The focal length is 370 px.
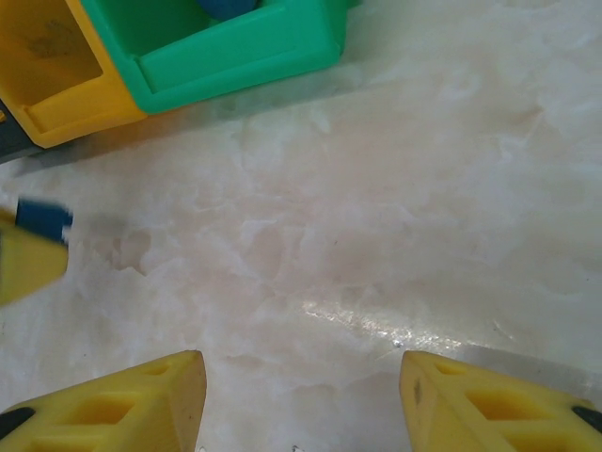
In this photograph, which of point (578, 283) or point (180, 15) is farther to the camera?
point (180, 15)

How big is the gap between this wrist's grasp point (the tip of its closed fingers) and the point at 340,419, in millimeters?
61

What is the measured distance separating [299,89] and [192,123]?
0.079 m

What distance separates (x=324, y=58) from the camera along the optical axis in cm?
15.4

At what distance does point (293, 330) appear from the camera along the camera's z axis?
6.31 inches

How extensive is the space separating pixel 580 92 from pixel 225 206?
0.524 ft

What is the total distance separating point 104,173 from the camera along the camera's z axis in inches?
10.72

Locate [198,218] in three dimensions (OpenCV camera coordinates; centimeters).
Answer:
(-5.8, -0.6, 20.8)

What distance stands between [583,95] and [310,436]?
159 mm

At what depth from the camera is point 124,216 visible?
24.6cm

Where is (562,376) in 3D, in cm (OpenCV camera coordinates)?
(7.9, 4.4, 11.0)

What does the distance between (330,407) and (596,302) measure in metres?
0.097

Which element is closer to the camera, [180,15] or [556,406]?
[556,406]

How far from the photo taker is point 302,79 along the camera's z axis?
0.195 m

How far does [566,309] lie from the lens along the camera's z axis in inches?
4.47

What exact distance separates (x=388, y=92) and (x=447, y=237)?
72 millimetres

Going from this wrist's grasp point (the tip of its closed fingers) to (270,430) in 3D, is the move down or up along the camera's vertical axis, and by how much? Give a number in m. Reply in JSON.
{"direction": "down", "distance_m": 0.049}

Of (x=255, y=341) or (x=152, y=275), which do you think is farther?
(x=152, y=275)

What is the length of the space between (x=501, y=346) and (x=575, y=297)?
2.7cm

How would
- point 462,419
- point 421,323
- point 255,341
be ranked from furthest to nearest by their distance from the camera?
point 255,341 > point 421,323 > point 462,419

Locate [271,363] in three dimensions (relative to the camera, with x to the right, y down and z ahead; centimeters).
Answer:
(-1.3, 5.8, 16.1)

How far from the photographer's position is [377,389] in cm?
13.6

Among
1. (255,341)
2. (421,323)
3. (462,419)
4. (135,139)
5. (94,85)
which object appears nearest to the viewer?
(462,419)

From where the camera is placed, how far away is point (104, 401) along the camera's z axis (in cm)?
7.0

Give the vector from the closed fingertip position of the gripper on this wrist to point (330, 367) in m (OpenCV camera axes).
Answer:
(0.011, 0.020, 0.054)

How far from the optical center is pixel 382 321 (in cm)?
14.2

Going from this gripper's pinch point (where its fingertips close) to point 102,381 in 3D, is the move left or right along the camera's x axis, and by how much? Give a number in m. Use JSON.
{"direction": "left", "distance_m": 0.040}
